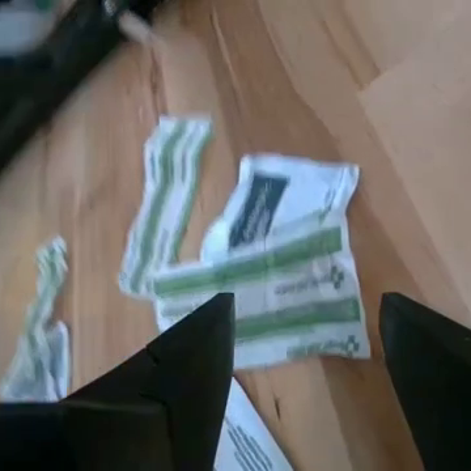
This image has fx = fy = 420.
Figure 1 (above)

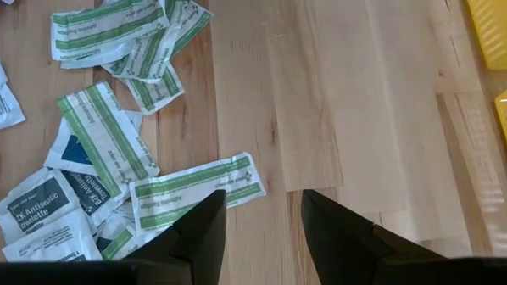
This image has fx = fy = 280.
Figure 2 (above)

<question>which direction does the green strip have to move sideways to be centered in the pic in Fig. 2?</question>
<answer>right</answer>
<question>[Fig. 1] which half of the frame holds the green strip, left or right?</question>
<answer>right</answer>
